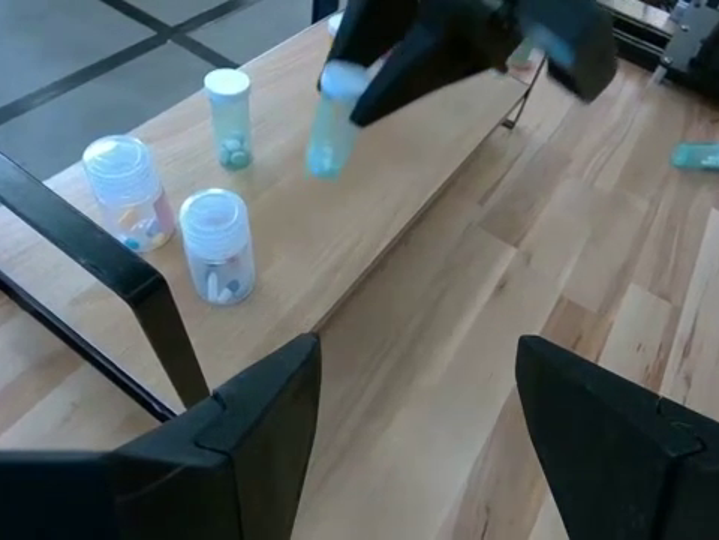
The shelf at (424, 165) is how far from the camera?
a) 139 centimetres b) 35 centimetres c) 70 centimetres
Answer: b
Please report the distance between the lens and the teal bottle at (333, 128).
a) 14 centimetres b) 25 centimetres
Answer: b
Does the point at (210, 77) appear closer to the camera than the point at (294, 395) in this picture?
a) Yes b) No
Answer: b
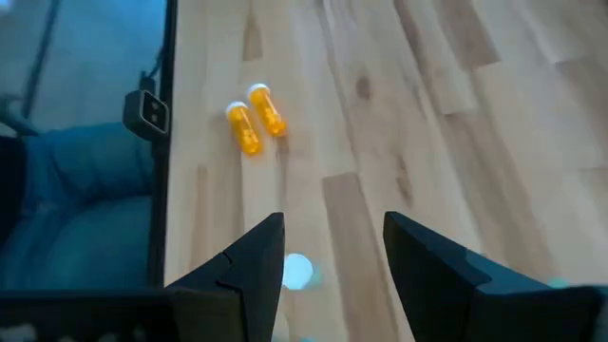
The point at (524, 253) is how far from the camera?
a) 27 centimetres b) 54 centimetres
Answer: a
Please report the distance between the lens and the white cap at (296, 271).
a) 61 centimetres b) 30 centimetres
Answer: b
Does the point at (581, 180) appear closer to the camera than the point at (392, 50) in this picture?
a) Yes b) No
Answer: a
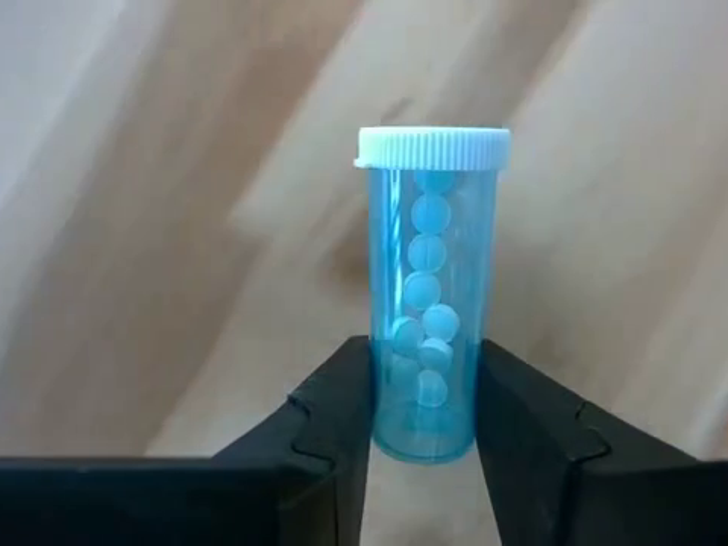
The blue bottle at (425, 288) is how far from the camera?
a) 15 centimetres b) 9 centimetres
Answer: b
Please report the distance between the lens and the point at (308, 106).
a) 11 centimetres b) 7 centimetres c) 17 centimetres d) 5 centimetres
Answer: a
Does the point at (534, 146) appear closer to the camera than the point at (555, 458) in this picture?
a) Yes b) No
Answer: b
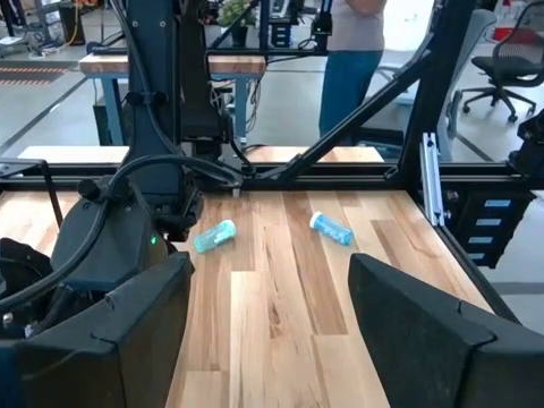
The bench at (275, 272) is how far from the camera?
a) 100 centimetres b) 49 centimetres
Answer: b
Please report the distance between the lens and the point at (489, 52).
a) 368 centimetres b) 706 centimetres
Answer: a
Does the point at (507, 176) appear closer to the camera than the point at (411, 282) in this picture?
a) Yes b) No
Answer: b
